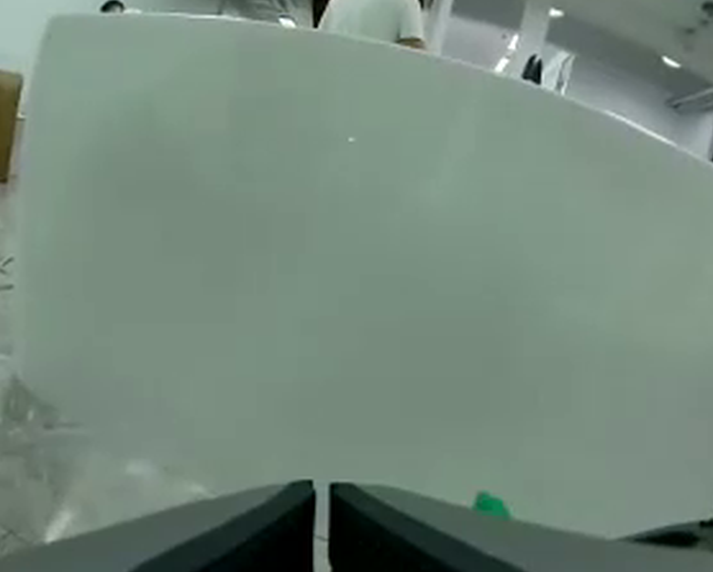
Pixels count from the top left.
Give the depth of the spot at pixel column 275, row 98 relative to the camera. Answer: 0.346 meters
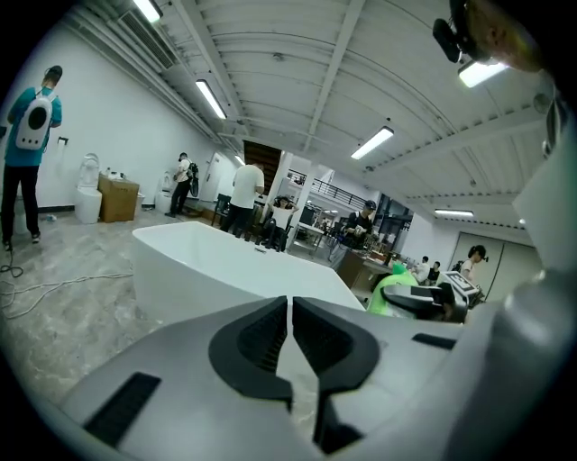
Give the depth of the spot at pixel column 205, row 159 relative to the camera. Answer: 4.179 meters
